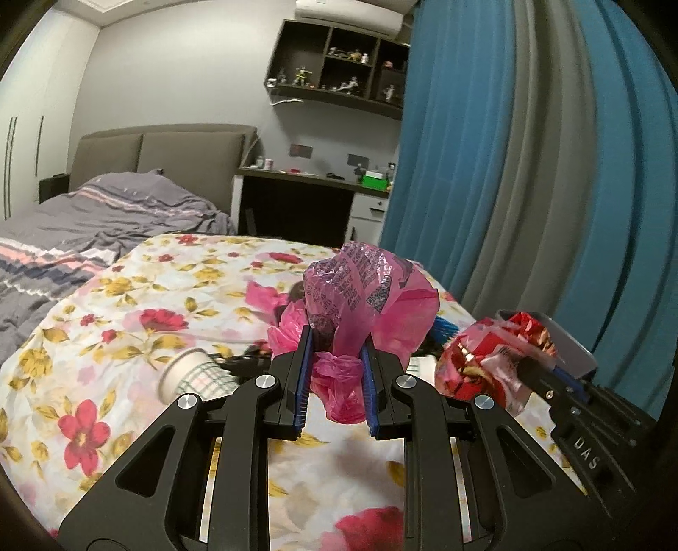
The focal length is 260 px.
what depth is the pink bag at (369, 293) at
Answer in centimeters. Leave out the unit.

11.1

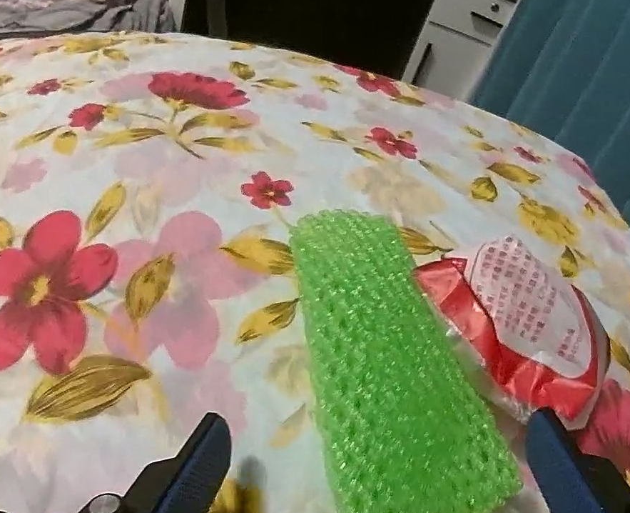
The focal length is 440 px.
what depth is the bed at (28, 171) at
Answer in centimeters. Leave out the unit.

20.3

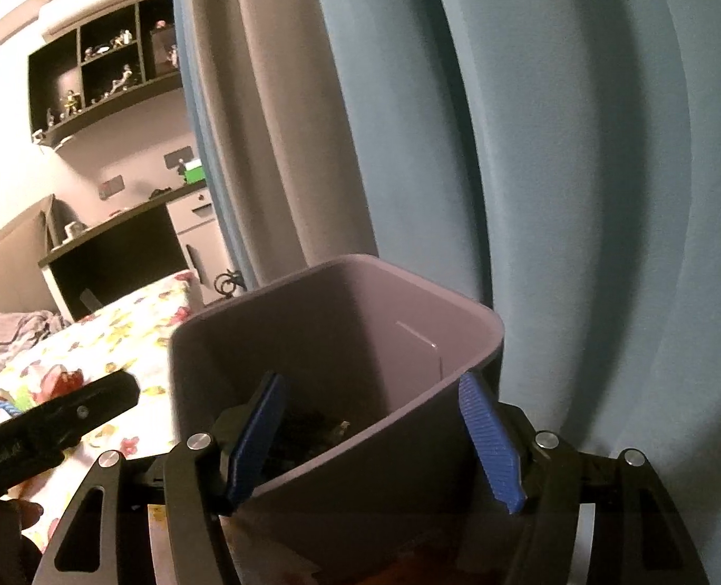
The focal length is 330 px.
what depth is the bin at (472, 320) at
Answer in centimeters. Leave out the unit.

24.2

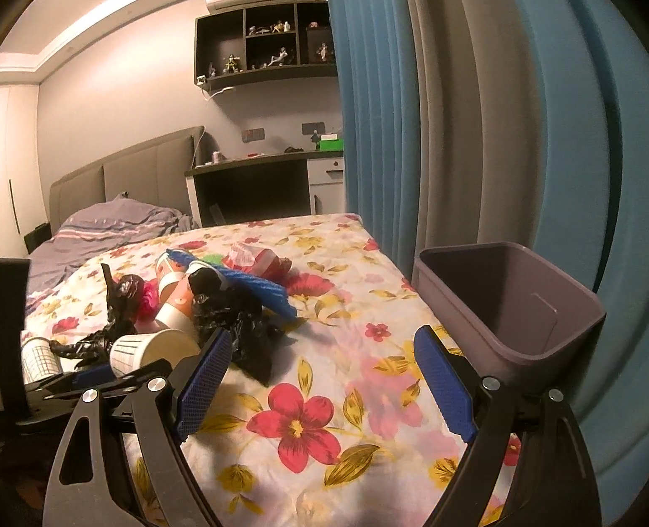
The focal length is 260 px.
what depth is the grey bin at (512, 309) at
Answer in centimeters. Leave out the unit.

37.9

